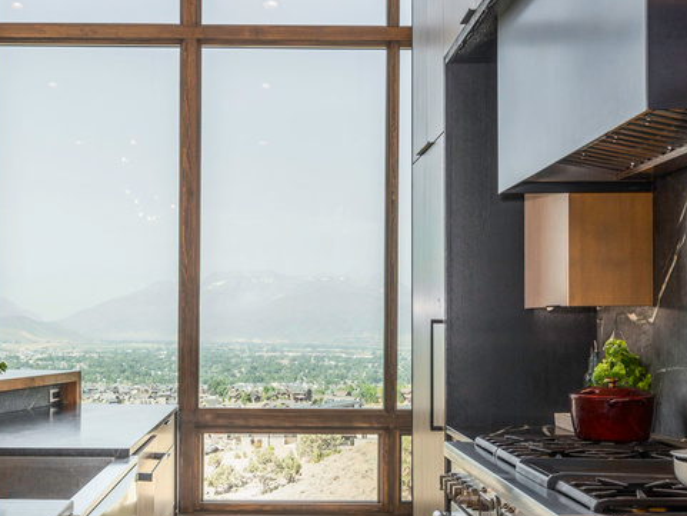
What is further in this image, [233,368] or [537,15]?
[233,368]

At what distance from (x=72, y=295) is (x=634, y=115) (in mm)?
3480

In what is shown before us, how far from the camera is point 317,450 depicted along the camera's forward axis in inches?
172

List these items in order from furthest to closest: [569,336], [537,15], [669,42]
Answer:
[569,336], [537,15], [669,42]

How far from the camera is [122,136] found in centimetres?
442

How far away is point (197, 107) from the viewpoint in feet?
14.5

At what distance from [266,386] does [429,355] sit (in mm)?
1531

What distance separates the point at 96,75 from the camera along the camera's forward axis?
4431 mm

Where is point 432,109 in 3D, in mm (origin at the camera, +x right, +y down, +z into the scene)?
(347, -595, 3256)

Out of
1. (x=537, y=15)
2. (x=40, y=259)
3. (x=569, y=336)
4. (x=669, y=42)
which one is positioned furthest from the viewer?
(x=40, y=259)

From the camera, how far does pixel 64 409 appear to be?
331 cm

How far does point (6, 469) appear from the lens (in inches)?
81.8

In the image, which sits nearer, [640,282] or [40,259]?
[640,282]

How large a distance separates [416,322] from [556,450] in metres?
1.41

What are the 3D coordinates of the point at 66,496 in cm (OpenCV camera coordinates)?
(-77, 66, 202)

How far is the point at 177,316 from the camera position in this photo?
14.3 ft

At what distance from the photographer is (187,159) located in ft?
14.4

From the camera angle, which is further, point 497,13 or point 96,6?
point 96,6

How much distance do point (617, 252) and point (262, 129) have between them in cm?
250

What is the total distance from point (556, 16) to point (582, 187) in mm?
655

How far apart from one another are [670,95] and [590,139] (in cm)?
28

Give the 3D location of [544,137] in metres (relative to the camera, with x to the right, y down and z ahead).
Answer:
(0.52, -0.31, 2.15)

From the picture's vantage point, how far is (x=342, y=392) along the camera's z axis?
4.42m
